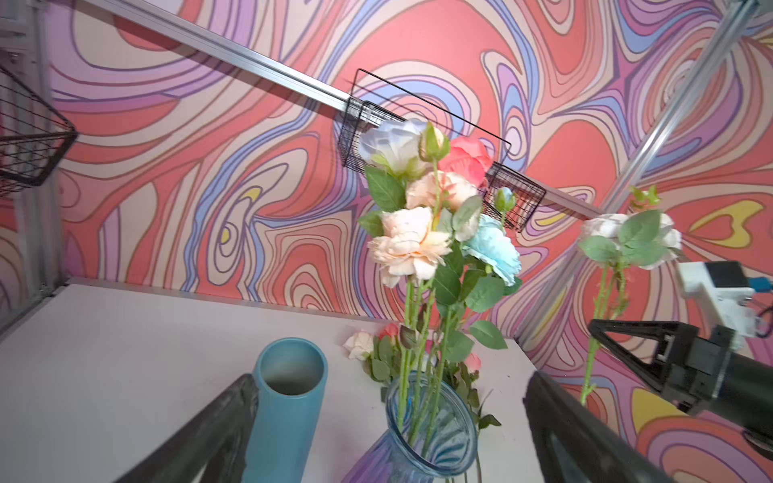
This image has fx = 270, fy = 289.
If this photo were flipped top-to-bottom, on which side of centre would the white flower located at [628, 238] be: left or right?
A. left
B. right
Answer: B
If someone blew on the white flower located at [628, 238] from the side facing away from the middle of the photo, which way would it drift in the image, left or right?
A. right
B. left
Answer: B
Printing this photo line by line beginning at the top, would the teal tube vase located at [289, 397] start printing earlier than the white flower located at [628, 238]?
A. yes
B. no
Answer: B
